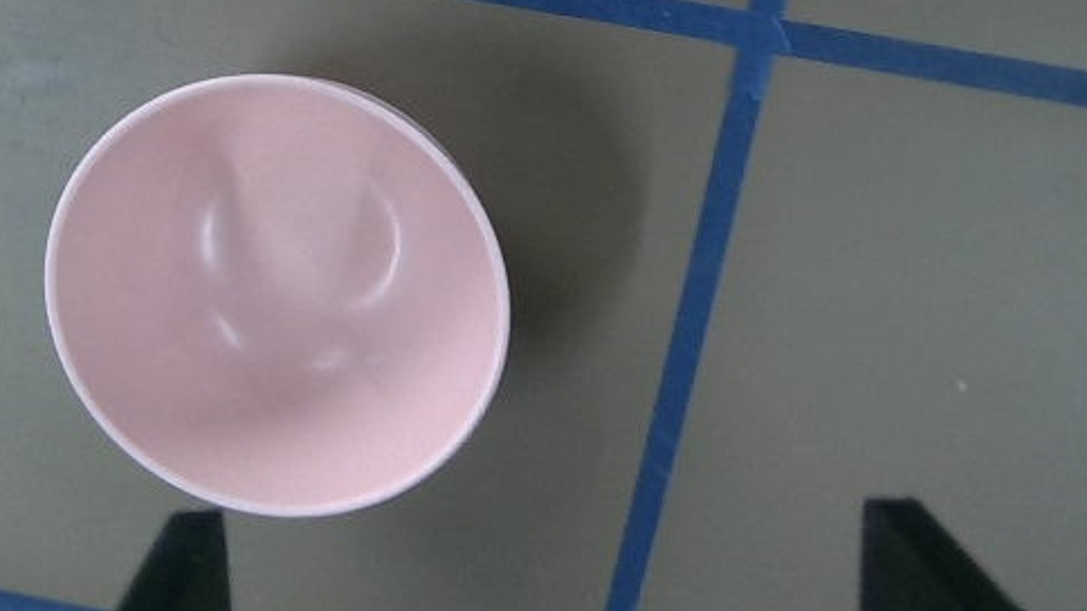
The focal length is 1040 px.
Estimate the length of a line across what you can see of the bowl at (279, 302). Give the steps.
Actual size ≈ 11.8 cm
Opposite edges: (46, 295), (506, 295)
Size in the image = 506 − 46 = 460 px
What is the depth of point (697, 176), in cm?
30.0
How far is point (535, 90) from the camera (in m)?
0.30
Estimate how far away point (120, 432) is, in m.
0.28
